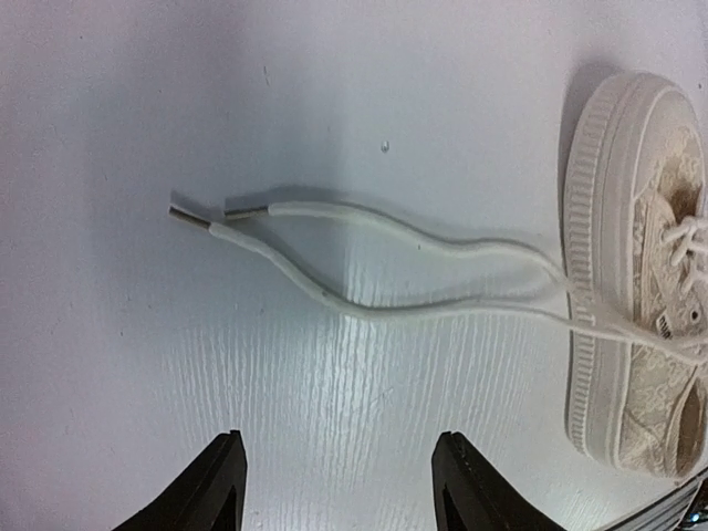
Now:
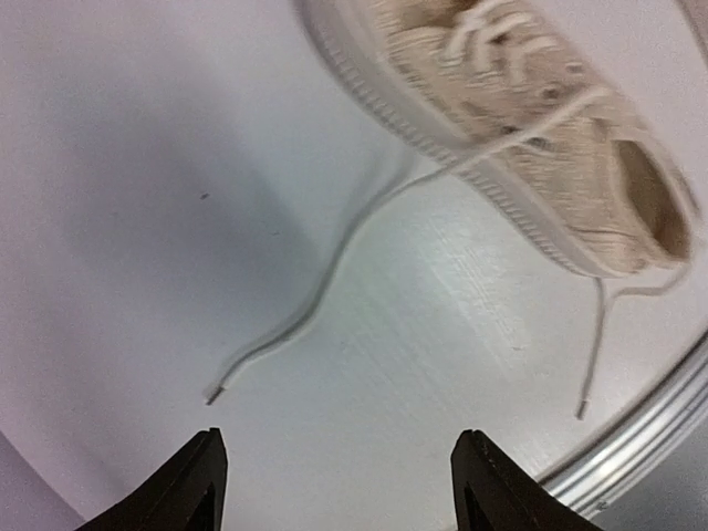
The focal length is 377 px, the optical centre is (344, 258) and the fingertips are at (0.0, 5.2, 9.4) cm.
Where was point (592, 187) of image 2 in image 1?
[671, 394]
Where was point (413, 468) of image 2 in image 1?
out of view
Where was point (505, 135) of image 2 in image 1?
[658, 336]
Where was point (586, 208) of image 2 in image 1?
[654, 406]
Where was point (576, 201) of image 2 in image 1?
[652, 397]
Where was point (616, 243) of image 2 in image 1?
[646, 443]
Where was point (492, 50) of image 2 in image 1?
[685, 257]
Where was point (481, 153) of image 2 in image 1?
[626, 335]
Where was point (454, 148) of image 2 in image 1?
[606, 307]
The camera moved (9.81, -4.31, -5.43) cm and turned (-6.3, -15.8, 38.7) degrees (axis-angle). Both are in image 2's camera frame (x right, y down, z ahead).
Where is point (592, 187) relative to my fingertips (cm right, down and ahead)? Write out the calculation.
In image 1: (671, 394)
Lens distortion: too large to triangulate
Depth by eye ≈ 13.9 cm
Right of the camera ≈ 10.9 cm
Down from the camera ≈ -3.1 cm
From the fingertips = (right, down, depth) - fingertips = (10.9, -3.1, 13.9) - (0.0, 5.2, 9.4) = (10.9, -8.3, 4.5) cm
Between the fingers? no
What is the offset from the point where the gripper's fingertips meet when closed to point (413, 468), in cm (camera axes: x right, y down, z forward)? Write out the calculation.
In image 1: out of view, so can't triangulate
Depth by eye ≈ 24.4 cm
Right of the camera ≈ 5.0 cm
Down from the camera ≈ 15.3 cm
From the fingertips = (right, down, depth) - fingertips = (5.0, 15.3, 24.4) - (0.0, 5.2, 9.4) = (5.0, 10.1, 15.0) cm
Between the fingers? no
